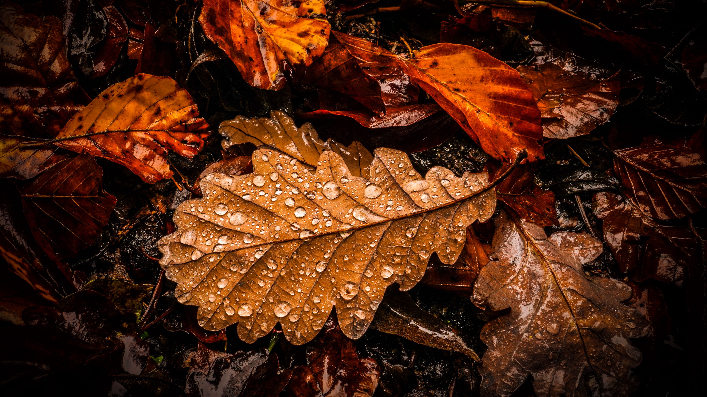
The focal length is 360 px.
What's the depth to the dead leaf near 314,239 in mm? Answer in a sentence.
From the look of it, the dead leaf near 314,239 is 108 millimeters from the camera.
Ignore everything else; how wide is the reddish brown leaf near 138,125 in mm? Answer in a sentence.
The real width of the reddish brown leaf near 138,125 is roughly 35 millimeters.
The dead leaf near 314,239 length in mm? Answer in a sentence.
Measured end to end, the dead leaf near 314,239 is approximately 100 millimeters.
Tell me how far into the scene the reddish brown leaf near 138,125 sits, measured from the camera. I need it in mm. Answer in a sentence.
In this image, the depth of the reddish brown leaf near 138,125 is roughly 123 millimeters.
Jaw opening for the dead leaf near 314,239 in mm? Answer in a sentence.
The dead leaf near 314,239 measures 65 millimeters across.
